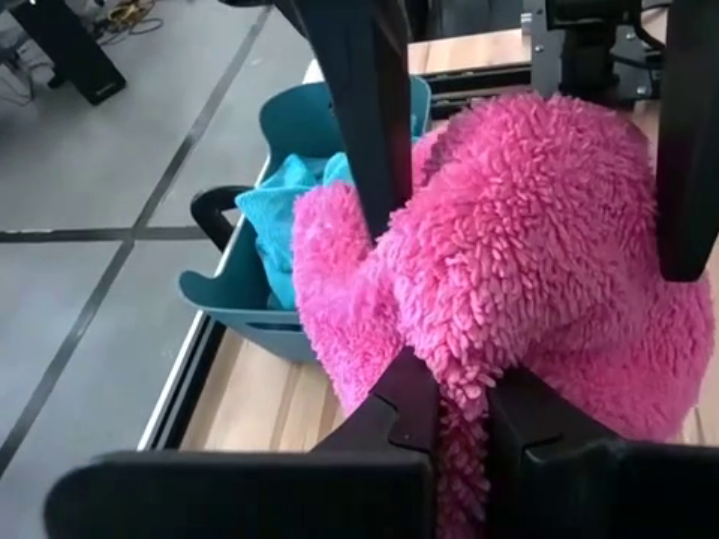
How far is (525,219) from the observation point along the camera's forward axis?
90 mm

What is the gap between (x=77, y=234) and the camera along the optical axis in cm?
228.1

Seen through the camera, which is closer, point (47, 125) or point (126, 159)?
point (126, 159)

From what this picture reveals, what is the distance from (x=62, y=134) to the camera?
9.636ft

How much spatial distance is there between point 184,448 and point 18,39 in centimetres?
384.5

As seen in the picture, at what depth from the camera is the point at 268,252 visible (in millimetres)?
457

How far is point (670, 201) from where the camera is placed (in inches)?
3.62

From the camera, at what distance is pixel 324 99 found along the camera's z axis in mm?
524

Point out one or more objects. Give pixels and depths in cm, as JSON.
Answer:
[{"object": "teal towel", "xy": [283, 202], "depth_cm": 43.9}]

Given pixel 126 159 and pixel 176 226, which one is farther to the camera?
pixel 126 159

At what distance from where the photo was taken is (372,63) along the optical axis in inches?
3.89

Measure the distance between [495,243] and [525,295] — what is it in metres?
0.011

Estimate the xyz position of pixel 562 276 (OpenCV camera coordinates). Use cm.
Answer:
(3.9, 0.1, 8.9)

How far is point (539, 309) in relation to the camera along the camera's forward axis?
0.088 metres

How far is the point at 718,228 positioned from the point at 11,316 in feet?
8.121

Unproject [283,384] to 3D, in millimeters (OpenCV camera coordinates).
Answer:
(-68, 105, 452)

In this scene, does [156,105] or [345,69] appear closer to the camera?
[345,69]

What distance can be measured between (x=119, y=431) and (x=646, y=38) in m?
1.668
